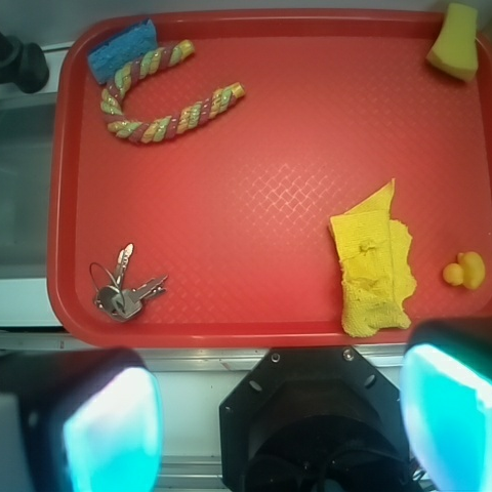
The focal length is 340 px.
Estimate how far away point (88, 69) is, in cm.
30.4
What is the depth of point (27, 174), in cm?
30.6
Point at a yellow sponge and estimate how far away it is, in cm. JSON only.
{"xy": [455, 40], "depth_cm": 29.2}
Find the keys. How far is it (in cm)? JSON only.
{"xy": [122, 292], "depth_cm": 28.4}
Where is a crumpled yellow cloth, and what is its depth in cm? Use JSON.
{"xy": [374, 268], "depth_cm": 28.0}
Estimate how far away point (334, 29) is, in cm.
30.9
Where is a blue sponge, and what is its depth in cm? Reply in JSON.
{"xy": [122, 48], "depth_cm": 29.3}
